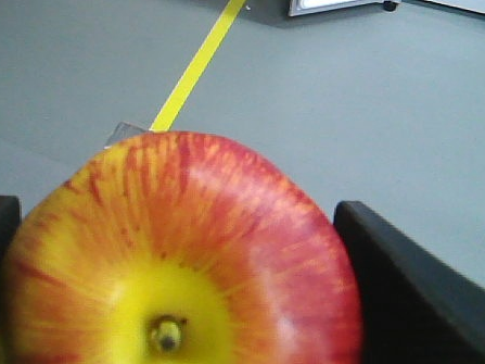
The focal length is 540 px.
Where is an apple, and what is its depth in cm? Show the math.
Location: (177, 262)
Edges: (5, 256), (346, 256)
Span in the image = 346 - 5 = 341 px
Physical span ≈ 6.4 cm
Distance from the camera = focal length * physical span / span in the image = 540 * 6.4 / 341 = 10.1 cm
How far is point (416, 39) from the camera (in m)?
1.779
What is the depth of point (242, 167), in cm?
10.5
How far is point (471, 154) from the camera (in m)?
1.475
